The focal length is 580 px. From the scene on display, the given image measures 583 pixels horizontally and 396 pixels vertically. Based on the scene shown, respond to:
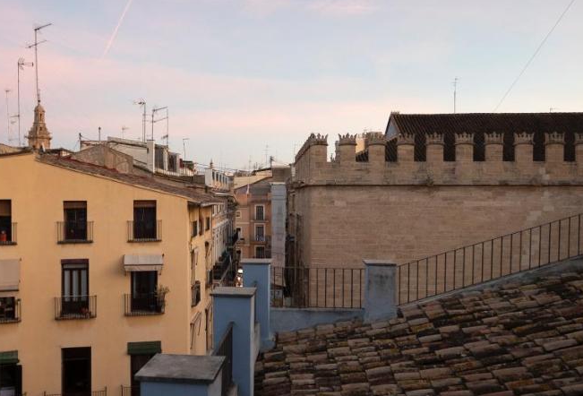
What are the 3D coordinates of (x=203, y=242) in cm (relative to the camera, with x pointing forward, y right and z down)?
(2123, -331, 167)

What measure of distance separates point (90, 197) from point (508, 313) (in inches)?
482

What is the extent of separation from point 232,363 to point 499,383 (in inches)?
94.9

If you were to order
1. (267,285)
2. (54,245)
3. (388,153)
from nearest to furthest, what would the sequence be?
(267,285) → (54,245) → (388,153)

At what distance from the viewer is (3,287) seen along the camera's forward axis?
564 inches

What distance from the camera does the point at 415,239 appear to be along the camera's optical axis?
1658 centimetres

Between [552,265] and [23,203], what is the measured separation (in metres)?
12.9

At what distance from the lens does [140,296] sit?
16250mm

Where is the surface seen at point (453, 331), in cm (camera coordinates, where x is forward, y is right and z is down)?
(674, 184, 154)

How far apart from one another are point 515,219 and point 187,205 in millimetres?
9396

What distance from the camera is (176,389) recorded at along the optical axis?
3.01m

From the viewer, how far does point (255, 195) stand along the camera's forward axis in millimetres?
47682

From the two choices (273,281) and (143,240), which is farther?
(273,281)

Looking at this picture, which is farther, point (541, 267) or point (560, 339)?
point (541, 267)

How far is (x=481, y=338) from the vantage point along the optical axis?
20.8 feet

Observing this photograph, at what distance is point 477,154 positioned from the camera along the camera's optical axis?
20.6 meters

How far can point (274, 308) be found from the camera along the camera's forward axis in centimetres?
849

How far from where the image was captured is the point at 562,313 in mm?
6454

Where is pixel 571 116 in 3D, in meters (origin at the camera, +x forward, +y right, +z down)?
(25.55, 11.78, -3.43)

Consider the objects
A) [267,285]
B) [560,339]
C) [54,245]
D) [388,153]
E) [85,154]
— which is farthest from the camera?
[85,154]

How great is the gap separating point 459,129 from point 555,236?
7.63 metres

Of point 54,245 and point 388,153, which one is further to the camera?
point 388,153

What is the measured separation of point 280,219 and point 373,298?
19947mm
